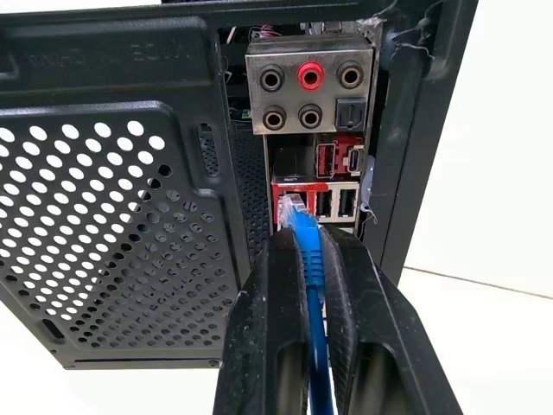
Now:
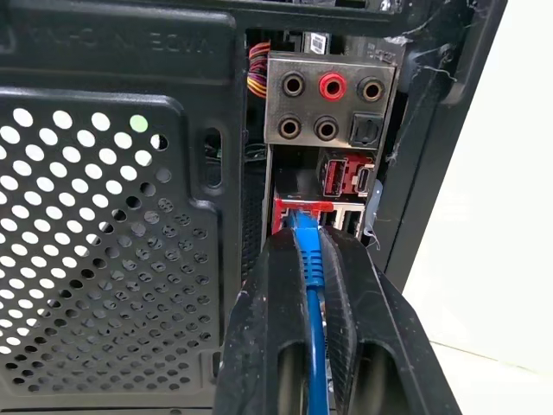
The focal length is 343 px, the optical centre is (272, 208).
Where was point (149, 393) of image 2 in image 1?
[189, 348]
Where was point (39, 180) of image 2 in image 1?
[63, 183]
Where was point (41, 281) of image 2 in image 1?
[83, 263]
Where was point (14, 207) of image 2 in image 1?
[48, 207]
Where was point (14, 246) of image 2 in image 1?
[55, 238]
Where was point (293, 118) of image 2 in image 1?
[275, 110]
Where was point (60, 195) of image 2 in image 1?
[83, 194]
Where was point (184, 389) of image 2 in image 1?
[216, 344]
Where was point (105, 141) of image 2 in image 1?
[110, 146]
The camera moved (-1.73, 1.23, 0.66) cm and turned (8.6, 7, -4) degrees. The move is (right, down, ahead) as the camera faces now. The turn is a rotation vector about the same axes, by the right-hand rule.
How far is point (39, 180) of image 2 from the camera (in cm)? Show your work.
Same point in image 1: (63, 183)
Lens distortion: small
Without the rotation = (63, 183) rotated by (-8.6, -7, 4) degrees = (2, 217)
Shift in x = 2 - 39 = -37 px
Pixels from centre = 2 - 272 = -270 px
Depth = (focal length · move right - pixels from centre · move ahead) / shift = (343 · (-1.73) - (-270) · 0.66) / (-37) = (-593.39 - (-178.2)) / (-37) = -415.19 / (-37) = 11.2 cm
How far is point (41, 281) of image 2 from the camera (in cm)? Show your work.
Same point in image 1: (83, 263)
Lens distortion: small
Without the rotation = (83, 263) rotated by (-8.6, -7, 4) degrees = (10, 308)
Shift in x = 10 - 41 = -31 px
Pixels from centre = 10 - 272 = -262 px
Depth = (focal length · move right - pixels from centre · move ahead) / shift = (343 · (-1.73) - (-262) · 0.66) / (-31) = (-593.39 - (-172.92)) / (-31) = -420.47 / (-31) = 13.6 cm
